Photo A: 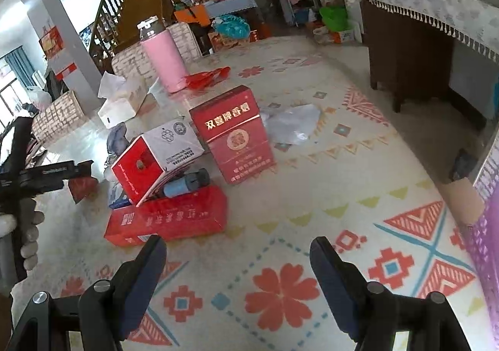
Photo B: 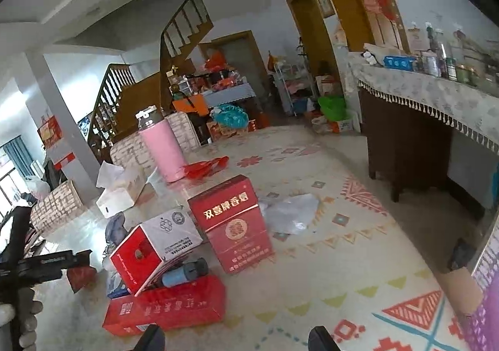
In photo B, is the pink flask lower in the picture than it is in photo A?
yes

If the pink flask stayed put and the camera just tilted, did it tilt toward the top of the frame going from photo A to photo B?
yes

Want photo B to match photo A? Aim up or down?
down

